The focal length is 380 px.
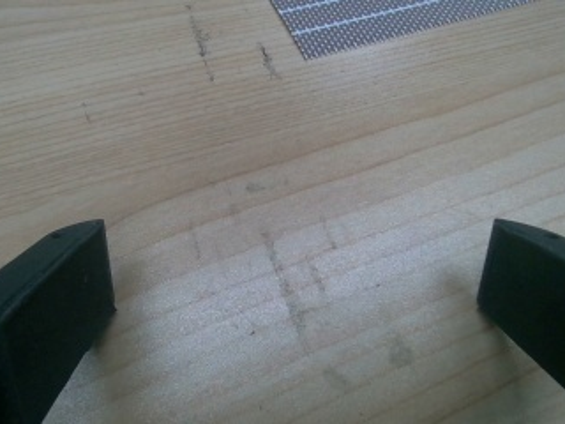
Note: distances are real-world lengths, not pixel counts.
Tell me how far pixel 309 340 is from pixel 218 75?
0.094m

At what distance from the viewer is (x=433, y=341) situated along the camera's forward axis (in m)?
0.099

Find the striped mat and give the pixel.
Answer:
(398,18)

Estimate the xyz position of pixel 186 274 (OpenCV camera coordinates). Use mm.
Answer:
(-27, 17, 104)

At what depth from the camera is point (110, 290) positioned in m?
0.089

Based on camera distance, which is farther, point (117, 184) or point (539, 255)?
point (117, 184)

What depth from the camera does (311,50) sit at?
0.141 metres

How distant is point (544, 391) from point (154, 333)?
0.096 metres

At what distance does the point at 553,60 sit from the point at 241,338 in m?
0.145

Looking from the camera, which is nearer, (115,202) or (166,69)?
(115,202)

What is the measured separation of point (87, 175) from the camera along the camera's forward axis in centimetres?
11.5

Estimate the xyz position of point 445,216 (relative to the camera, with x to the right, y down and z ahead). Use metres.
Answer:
(0.047, 0.001, 0.115)

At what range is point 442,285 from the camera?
10.6 cm

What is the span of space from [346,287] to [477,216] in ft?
0.147

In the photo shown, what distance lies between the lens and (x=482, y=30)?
14.9cm

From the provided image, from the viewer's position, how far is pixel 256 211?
11.3 centimetres

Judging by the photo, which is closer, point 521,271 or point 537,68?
point 521,271

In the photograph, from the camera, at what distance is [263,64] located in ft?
0.452
